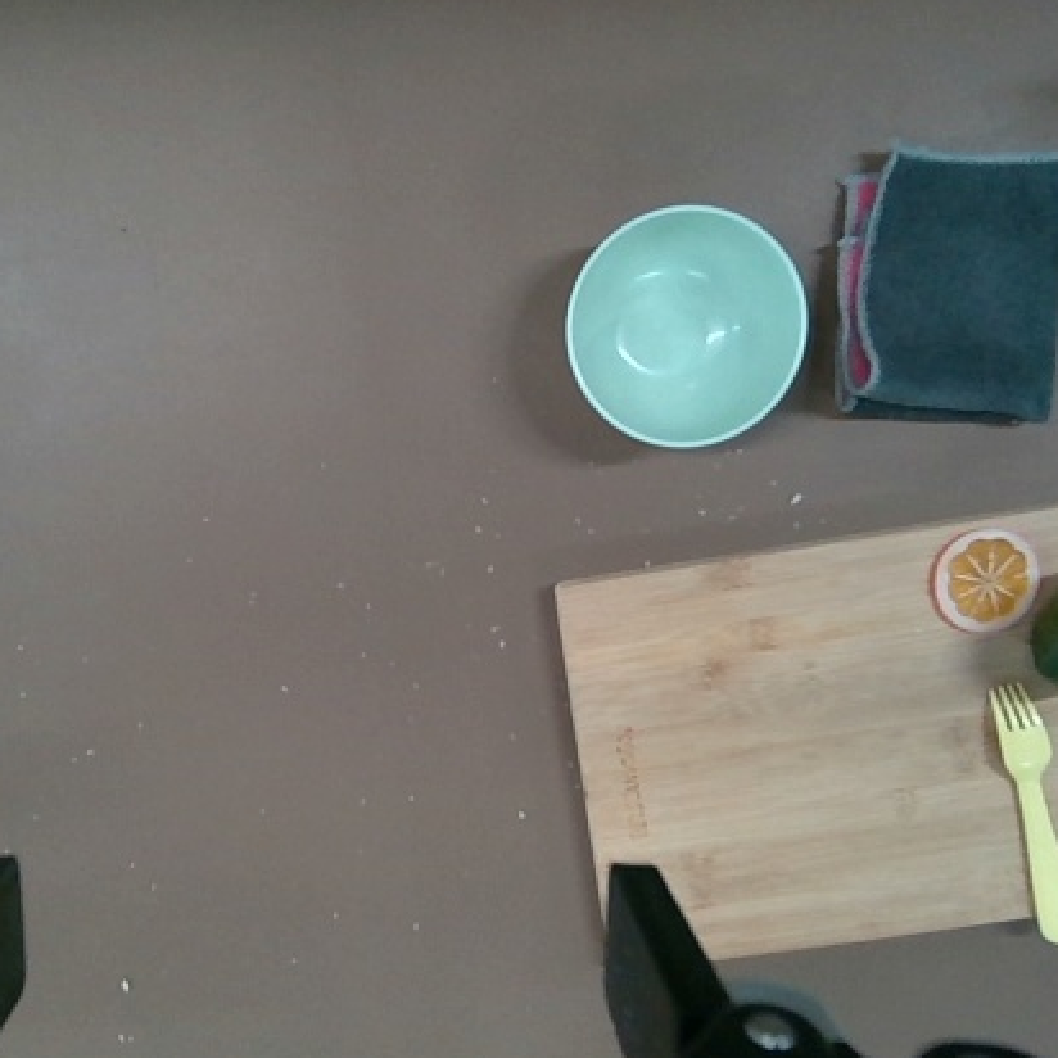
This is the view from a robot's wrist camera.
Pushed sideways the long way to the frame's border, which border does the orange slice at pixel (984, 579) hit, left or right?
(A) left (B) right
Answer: A
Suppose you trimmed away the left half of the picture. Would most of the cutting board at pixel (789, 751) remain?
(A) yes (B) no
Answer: A
